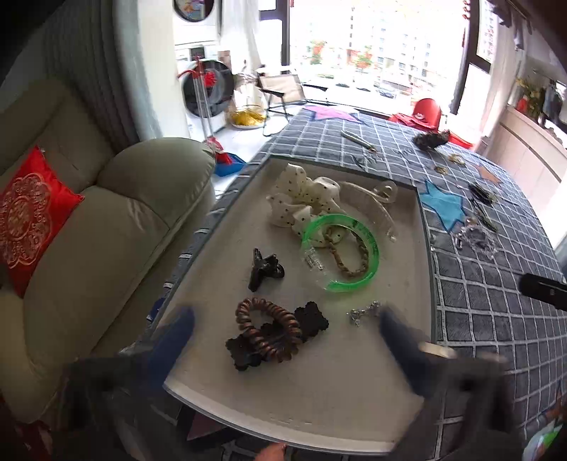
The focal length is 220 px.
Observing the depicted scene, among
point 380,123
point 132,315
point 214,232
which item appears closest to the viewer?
point 214,232

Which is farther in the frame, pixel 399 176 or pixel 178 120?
pixel 178 120

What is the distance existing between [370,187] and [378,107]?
215.0 centimetres

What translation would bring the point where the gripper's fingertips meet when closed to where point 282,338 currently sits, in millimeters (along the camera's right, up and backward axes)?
(-3, -39, -26)

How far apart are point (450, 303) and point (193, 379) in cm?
26.0

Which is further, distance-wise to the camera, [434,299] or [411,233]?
[411,233]

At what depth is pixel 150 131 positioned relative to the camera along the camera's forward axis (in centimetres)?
66.7

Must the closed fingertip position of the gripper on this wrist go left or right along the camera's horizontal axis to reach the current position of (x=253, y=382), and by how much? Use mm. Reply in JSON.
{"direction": "left", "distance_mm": 24}

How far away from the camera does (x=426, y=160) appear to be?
0.384 metres

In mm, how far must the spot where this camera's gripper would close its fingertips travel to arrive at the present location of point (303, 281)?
71

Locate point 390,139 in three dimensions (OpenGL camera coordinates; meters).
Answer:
(0.248, 0.246, -0.438)

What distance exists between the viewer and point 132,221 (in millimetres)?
385

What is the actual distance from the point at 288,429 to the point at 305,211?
19.6cm

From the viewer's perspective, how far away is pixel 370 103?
5.770ft

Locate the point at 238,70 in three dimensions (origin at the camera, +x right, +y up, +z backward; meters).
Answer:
(-0.431, 1.559, -1.497)

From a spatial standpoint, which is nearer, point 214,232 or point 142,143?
point 214,232

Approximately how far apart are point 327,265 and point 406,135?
0.498 metres

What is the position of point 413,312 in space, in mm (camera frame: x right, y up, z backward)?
(121, -66, -177)

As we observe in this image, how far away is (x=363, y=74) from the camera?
5.091ft

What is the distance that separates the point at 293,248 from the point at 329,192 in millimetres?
70

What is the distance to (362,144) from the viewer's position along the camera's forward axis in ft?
1.309

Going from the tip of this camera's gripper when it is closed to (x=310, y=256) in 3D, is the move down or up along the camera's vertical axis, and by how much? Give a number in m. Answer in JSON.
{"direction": "up", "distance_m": 0.023}

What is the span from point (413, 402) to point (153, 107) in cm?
108.1

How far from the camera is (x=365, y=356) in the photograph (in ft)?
0.508

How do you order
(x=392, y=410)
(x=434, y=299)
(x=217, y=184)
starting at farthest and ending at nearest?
(x=217, y=184) > (x=434, y=299) > (x=392, y=410)

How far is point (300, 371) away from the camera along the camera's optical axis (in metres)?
0.150

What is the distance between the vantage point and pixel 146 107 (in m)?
0.594
